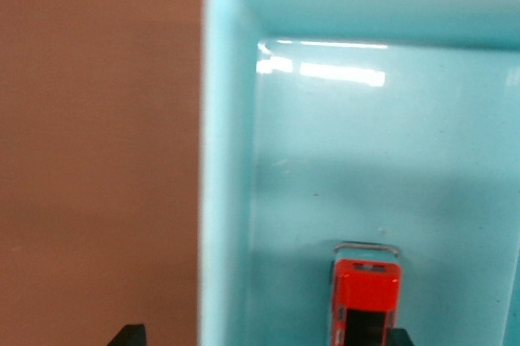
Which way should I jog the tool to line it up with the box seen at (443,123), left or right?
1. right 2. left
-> 1. right
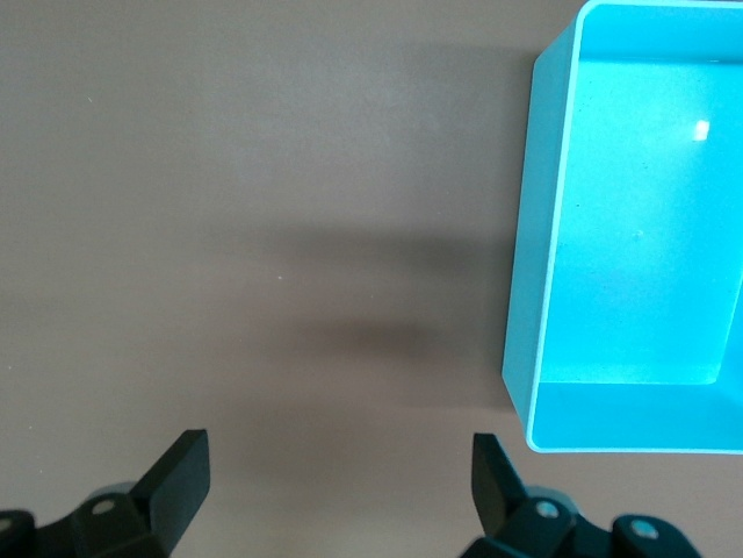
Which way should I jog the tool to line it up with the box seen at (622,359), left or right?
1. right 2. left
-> 1. right
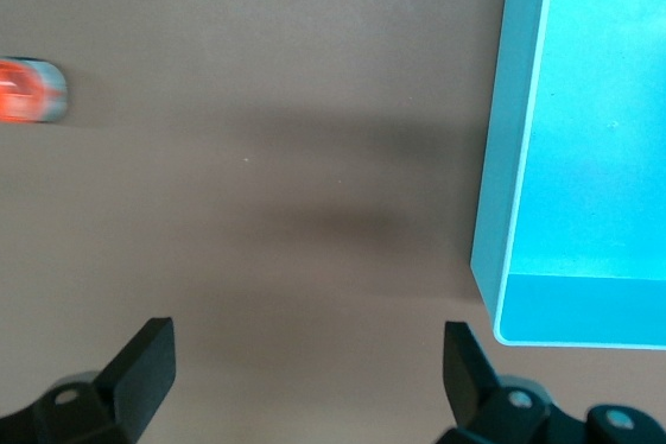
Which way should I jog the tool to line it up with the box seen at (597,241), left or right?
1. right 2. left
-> 1. right
